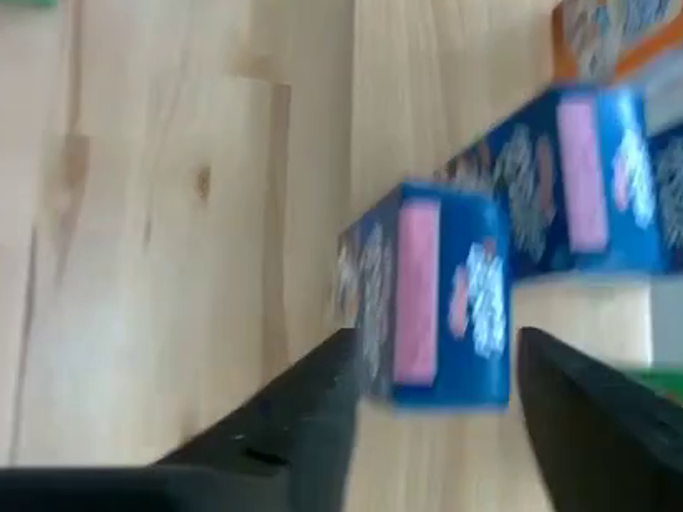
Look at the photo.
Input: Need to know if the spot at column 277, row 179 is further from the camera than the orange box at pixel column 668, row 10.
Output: yes
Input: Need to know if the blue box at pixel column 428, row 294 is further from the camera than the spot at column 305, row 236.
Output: no
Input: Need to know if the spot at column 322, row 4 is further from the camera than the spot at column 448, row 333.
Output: yes
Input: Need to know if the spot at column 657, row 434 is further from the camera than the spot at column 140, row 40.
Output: no
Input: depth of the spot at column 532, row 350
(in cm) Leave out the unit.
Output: 9.4
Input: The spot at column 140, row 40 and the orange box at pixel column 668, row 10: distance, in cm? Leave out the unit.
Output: 28.5
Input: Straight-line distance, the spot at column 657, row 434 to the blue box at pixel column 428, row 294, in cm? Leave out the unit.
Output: 10.7
